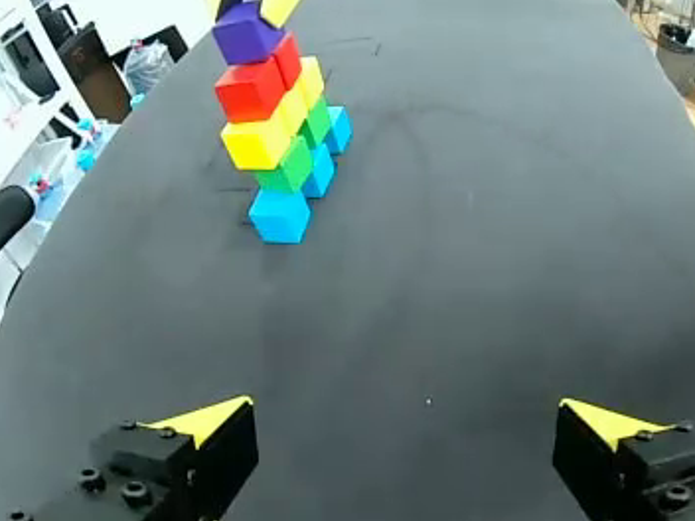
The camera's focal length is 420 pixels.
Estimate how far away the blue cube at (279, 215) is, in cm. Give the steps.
Real size ≈ 3.5 cm
Opposite edges: (278, 241), (281, 191)
Apparent size = √((281 - 278)² + (241 - 191)²) = 50 px
Depth = focal length · real size / apparent size = 420 · 3.5 / 50 = 29.4 cm
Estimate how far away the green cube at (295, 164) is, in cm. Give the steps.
Real size ≈ 3.8 cm
Opposite edges: (269, 188), (310, 151)
Apparent size = √((310 - 269)² + (188 - 151)²) = 55 px
Depth = focal length · real size / apparent size = 420 · 3.8 / 55 = 29.0 cm
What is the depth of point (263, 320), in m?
0.259
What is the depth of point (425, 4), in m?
0.527
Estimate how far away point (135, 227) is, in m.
0.329
